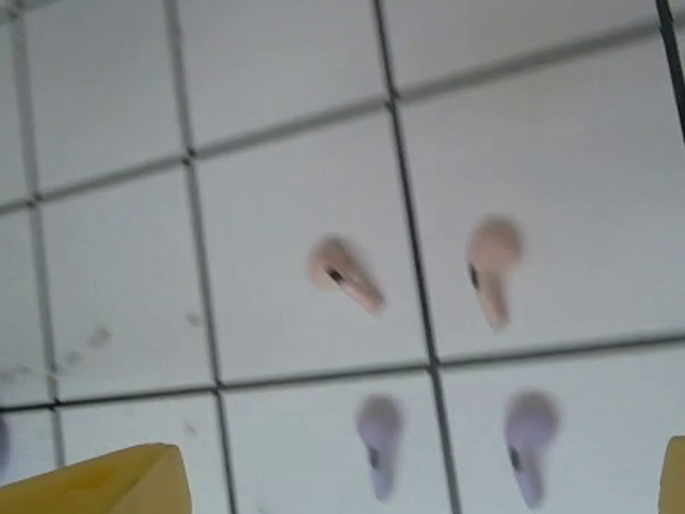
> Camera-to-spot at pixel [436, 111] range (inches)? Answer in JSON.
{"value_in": 10.0}
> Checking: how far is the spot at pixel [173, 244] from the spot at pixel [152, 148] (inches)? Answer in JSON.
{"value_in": 1.8}
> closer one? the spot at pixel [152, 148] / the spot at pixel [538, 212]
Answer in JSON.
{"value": "spot at pixel [538, 212]"}
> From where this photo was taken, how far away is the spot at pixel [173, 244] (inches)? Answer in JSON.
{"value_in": 12.5}
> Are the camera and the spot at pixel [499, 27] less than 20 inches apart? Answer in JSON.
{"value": true}
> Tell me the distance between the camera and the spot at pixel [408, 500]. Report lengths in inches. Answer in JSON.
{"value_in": 10.3}
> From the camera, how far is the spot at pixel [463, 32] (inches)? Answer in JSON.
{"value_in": 9.8}
